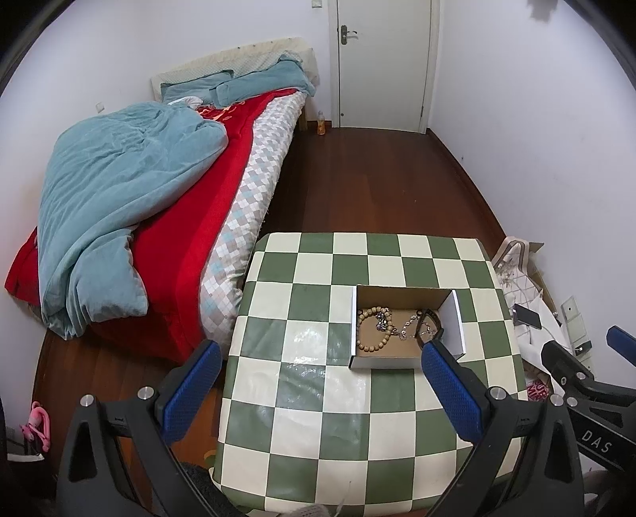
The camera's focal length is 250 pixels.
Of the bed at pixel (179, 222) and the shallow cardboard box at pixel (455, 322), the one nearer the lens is the shallow cardboard box.
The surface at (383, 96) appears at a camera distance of 1760 millimetres.
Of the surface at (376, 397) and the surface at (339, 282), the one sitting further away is the surface at (339, 282).
